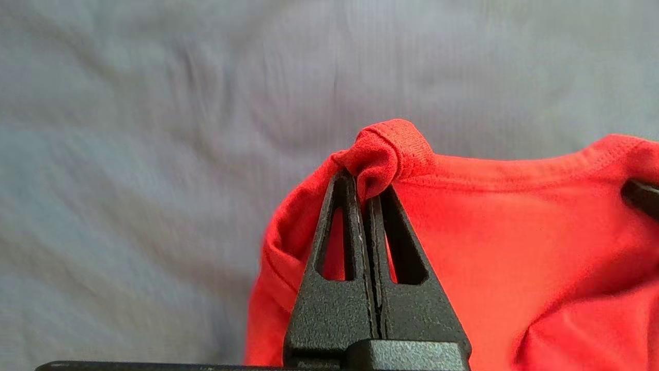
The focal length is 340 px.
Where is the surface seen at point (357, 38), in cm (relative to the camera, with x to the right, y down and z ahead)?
(1.9, -10.3, 23.6)

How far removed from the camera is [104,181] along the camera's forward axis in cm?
16.5

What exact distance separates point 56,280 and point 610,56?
17.49 inches

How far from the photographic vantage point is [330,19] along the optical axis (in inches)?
9.21

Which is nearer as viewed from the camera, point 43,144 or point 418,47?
point 43,144

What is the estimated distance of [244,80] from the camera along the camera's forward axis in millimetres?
209

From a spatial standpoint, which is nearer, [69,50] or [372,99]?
[69,50]

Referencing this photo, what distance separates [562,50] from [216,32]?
0.288 metres

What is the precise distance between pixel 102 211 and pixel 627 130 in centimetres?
40.4

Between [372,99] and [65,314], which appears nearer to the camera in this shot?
[65,314]

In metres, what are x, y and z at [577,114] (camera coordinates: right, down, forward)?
(0.211, -0.060, 0.285)

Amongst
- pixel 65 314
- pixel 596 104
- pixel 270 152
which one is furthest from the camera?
pixel 596 104

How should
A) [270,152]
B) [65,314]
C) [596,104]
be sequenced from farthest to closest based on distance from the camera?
[596,104] → [270,152] → [65,314]

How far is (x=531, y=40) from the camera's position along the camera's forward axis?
285 millimetres

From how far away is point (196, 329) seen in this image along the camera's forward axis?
17.1cm

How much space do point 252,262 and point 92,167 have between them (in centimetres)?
9.2

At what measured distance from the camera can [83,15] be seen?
17.7cm

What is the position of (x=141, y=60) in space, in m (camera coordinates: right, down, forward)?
(-0.103, -0.068, 0.183)

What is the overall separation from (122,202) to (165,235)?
0.026 m

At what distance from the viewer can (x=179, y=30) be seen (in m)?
0.195

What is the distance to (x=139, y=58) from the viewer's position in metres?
0.183

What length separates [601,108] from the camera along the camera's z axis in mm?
294

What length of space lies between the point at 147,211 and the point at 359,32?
0.179 metres
